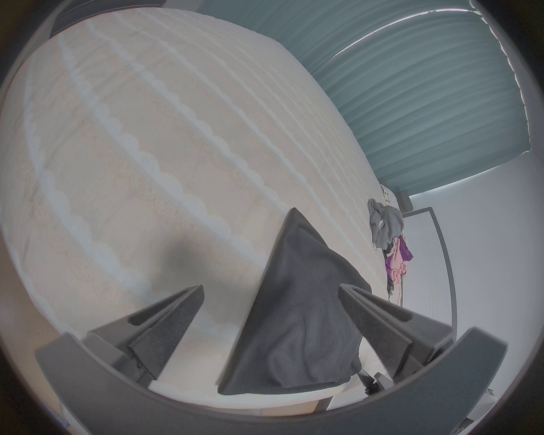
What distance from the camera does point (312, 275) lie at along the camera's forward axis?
177mm

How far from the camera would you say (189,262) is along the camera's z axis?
0.348ft

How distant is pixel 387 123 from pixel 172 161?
1.704 meters

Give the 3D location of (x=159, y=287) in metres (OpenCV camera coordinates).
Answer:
(-0.081, 0.050, 0.085)

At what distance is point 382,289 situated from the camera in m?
0.477

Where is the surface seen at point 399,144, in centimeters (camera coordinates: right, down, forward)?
(127.2, -74.0, 107.2)

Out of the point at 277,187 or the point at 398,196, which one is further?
the point at 398,196

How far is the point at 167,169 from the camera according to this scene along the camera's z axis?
10.9 cm

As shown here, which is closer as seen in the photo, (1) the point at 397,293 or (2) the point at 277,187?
(2) the point at 277,187

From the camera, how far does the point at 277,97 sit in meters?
0.273

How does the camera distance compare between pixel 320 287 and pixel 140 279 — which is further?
pixel 320 287

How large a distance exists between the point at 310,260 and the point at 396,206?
1.302 meters

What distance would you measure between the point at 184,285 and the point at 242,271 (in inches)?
2.15

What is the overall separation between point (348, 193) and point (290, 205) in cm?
27.9

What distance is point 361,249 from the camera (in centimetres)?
36.6

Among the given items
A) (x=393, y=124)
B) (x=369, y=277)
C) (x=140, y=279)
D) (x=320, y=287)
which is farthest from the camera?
(x=393, y=124)

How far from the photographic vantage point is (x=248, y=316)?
124 millimetres

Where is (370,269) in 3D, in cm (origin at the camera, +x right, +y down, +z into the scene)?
(31.3, 16.0, 39.4)

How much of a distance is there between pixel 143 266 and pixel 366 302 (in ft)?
0.472

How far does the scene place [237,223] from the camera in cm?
14.4

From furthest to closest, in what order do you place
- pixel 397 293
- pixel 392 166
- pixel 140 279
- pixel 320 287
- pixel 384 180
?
pixel 384 180, pixel 392 166, pixel 397 293, pixel 320 287, pixel 140 279

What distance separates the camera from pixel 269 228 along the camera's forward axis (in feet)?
0.558

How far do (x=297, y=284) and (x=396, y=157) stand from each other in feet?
5.880
